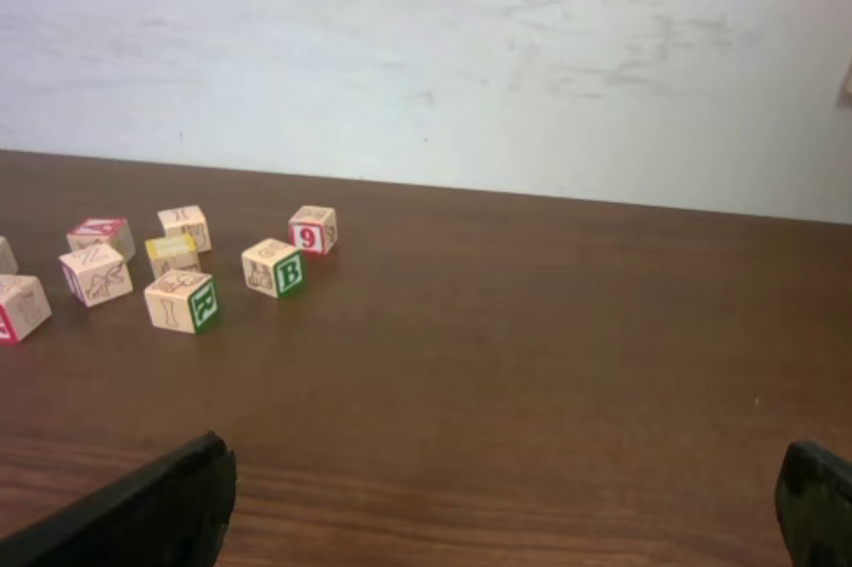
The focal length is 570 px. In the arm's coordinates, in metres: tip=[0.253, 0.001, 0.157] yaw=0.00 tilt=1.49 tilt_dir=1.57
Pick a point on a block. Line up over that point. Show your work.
Block: pixel (2, 306)
Spot straight below the gripper: below the picture
Gap right in the picture ≈ -0.296 m
Gap up in the picture ≈ 0.215 m
Picture right, in the arm's axes = (cos(yaw), sin(yaw)) = (cos(0.00), sin(0.00)) = (1.000, 0.000)
Picture up, in the arm's axes = (-sin(yaw), cos(yaw)) = (0.000, 1.000)
Move = gap right × picture right + gap up × picture up = -0.296 × (1.000, 0.000) + 0.215 × (0.000, 1.000) = (-0.296, 0.215) m
New position = tip + move = (0.253, 0.001) + (-0.296, 0.215) = (-0.043, 0.216) m
Distance to move = √((-0.296)² + 0.215²) = 0.366 m
Already lined up (within 0.02 m)? 0.366 ≥ 0.02, so no
